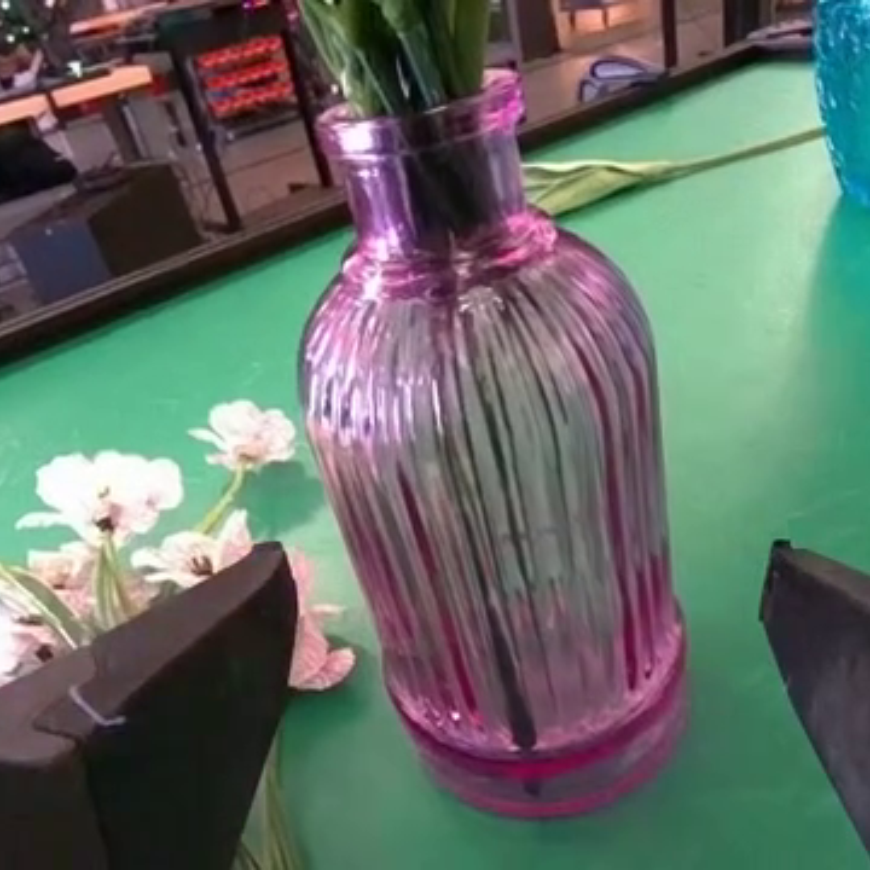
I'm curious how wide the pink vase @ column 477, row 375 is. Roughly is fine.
I'd say 5 cm.
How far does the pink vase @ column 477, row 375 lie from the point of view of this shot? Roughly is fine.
11 cm, roughly.
